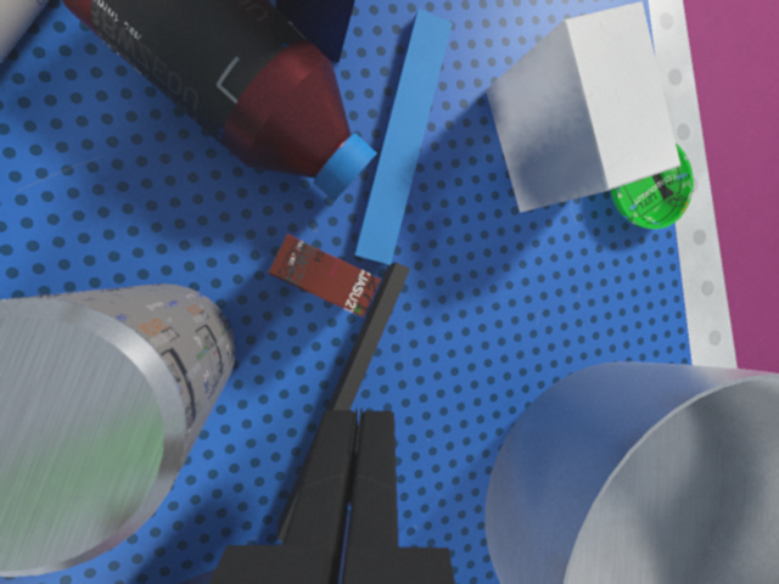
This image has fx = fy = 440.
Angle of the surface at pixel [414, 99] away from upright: 90 deg
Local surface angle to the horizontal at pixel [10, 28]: 85 deg
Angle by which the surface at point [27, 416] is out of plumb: 90 deg
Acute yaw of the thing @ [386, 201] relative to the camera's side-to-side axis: 75 deg
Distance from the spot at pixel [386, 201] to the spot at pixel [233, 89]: 0.09 m
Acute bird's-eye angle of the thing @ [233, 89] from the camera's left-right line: 41 deg
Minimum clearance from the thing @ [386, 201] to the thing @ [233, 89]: 0.01 m
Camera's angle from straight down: 14 deg
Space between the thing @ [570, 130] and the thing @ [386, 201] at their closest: 0.03 m
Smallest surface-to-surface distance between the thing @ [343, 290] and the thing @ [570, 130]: 0.10 m
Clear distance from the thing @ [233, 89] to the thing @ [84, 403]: 0.06 m
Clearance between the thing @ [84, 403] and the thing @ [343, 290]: 0.03 m
